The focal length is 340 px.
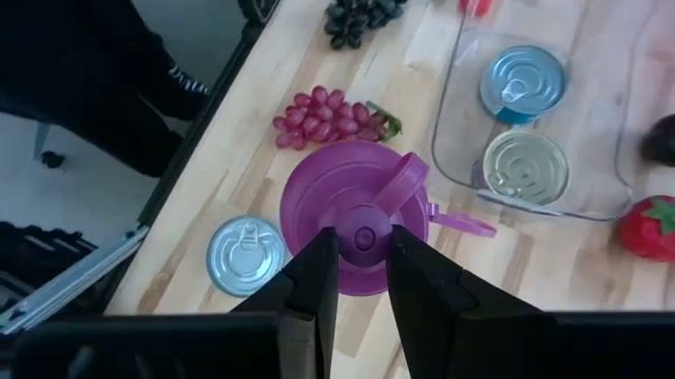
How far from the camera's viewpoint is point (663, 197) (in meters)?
0.33

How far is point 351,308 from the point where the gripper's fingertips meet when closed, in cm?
28.4

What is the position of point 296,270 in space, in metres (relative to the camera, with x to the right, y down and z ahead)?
(-0.009, 0.018, 0.075)

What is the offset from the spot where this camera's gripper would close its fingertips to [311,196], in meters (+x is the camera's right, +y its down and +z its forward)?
(-0.019, -0.016, 0.012)

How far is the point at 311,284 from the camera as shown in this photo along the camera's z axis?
68 mm

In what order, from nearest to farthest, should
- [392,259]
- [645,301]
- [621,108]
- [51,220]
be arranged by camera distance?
[392,259]
[645,301]
[621,108]
[51,220]

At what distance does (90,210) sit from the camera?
1260 millimetres

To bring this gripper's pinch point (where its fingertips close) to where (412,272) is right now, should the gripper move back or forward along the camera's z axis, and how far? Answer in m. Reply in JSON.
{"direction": "back", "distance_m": 0.031}

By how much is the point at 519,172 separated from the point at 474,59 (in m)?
0.17

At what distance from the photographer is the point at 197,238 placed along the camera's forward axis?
396 millimetres

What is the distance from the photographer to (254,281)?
1.153 feet

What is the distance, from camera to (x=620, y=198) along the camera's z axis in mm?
379

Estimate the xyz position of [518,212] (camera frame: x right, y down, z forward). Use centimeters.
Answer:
(20.4, 2.7, 38.3)

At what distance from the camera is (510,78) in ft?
1.25

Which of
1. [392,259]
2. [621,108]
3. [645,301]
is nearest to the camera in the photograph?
[392,259]

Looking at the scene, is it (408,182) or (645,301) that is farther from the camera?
(645,301)

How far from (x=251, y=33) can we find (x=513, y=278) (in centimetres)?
43.4

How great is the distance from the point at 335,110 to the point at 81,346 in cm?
35.9

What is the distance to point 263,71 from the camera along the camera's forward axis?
43.8cm

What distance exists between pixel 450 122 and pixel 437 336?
379 mm

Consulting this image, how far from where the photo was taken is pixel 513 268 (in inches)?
14.54

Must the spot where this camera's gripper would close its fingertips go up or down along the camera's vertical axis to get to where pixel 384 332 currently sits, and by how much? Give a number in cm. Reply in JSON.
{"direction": "down", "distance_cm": 13.5}

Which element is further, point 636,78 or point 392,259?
point 636,78

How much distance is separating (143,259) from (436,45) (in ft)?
1.44

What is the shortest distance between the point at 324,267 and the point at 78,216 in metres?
1.52

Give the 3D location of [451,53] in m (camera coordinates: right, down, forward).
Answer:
(0.146, -0.170, 0.431)

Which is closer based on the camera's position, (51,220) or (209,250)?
(209,250)
